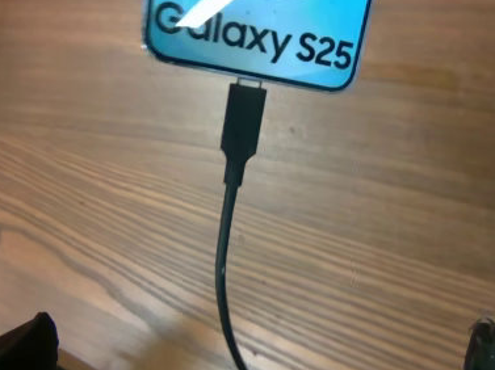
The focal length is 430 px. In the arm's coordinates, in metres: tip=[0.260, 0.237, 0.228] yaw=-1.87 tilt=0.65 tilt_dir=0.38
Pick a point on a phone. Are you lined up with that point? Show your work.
Phone: pixel (256, 15)
Going straight down, the gripper lands at: (404, 254)
Offset right in the picture ≈ -0.015 m
Offset up in the picture ≈ 0.089 m
Picture right, in the arm's axes = (cos(yaw), sin(yaw)) = (cos(-1.87), sin(-1.87)) = (-0.295, -0.956)
Picture up, in the arm's axes = (-sin(yaw), cos(yaw)) = (0.956, -0.295)
Move = offset right × picture right + offset up × picture up = -0.015 × (-0.295, -0.956) + 0.089 × (0.956, -0.295) = (0.090, -0.012) m
Goal = tip + move = (0.260, 0.237) + (0.090, -0.012) = (0.350, 0.225) m
Length of the move = √(0.090² + (-0.012)²) = 0.091 m
Lined up (within 0.02 m)? 0.091 ≥ 0.02, so no
